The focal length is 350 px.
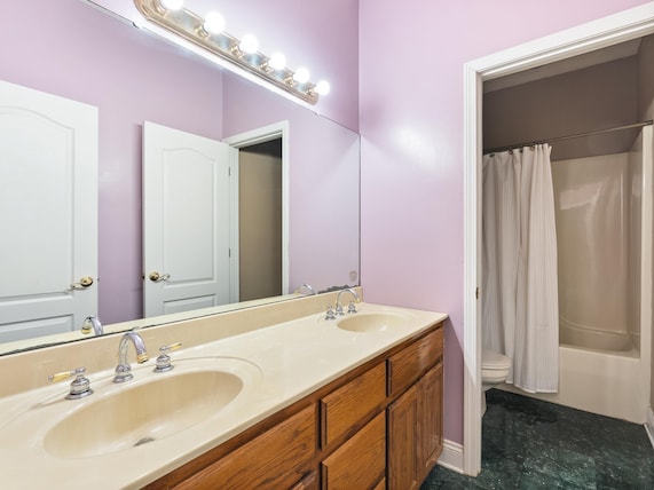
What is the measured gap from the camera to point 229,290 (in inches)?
57.5

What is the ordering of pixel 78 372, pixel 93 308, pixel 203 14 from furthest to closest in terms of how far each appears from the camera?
pixel 203 14
pixel 93 308
pixel 78 372

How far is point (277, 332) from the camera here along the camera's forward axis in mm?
1466

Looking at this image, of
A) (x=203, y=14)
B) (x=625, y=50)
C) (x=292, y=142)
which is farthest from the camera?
(x=625, y=50)

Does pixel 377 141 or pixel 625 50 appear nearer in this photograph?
pixel 377 141

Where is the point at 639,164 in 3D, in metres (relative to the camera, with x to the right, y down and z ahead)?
(2.08, -0.54, 2.33)

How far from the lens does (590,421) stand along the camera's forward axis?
2137 millimetres

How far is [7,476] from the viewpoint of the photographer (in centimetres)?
59

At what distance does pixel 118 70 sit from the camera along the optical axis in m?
1.14

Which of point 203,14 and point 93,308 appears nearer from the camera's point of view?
point 93,308

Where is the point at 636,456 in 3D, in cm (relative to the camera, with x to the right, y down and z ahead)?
(159, 108, 179)

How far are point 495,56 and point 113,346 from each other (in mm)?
1948

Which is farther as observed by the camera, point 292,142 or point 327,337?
point 292,142

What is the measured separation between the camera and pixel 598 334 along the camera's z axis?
281 centimetres

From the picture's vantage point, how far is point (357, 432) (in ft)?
3.70

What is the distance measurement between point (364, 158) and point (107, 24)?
4.45ft

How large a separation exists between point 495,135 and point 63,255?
328 cm

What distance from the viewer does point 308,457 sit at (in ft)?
3.09

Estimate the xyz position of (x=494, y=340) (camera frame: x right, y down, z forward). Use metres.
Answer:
(1.27, 0.72, 2.66)

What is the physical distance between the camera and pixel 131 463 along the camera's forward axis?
0.62m

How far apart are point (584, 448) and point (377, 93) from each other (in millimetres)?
2260

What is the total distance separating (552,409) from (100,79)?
2.97 meters

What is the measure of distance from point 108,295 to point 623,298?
3.43 metres
